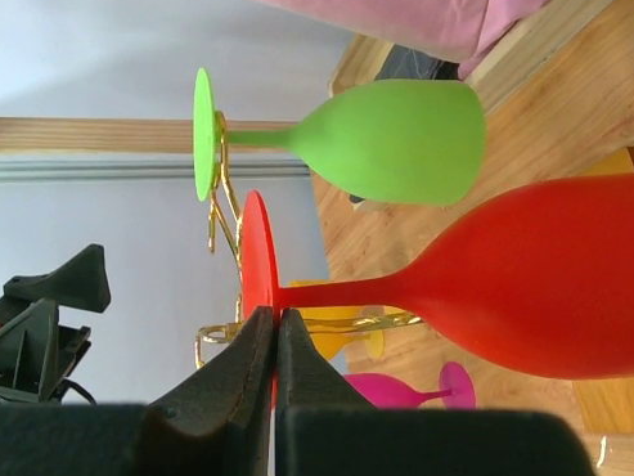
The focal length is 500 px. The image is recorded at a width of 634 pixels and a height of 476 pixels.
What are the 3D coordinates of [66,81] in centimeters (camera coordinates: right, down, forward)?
(-39.8, -24.8, 78.5)

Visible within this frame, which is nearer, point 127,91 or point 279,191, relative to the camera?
point 127,91

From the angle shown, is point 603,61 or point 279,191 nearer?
point 603,61

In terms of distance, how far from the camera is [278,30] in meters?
0.77

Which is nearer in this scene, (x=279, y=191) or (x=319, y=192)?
(x=319, y=192)

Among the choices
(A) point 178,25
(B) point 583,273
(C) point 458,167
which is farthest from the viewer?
(A) point 178,25

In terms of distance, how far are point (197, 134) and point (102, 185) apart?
830mm

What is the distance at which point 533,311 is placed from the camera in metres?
0.16

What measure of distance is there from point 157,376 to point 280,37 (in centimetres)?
63.7

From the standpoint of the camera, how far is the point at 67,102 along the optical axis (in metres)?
0.83

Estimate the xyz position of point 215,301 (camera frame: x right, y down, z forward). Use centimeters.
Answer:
(-20.8, 13.0, 101.4)

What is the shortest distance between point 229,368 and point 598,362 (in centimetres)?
12.9

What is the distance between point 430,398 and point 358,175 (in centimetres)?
41.7

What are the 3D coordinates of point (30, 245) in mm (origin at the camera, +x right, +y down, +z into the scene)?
(-549, 13, 934)

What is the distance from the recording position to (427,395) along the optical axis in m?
0.62

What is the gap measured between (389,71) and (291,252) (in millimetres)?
504

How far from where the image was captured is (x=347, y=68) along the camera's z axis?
2.664 ft

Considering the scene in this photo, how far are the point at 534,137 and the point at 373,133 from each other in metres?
0.28

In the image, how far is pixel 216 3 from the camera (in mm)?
699

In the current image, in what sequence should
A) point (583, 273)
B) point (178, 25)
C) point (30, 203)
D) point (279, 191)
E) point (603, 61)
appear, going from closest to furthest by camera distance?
point (583, 273), point (603, 61), point (178, 25), point (30, 203), point (279, 191)

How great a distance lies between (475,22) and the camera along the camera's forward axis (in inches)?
11.54

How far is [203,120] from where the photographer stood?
0.27 meters

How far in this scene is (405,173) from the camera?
0.997 feet
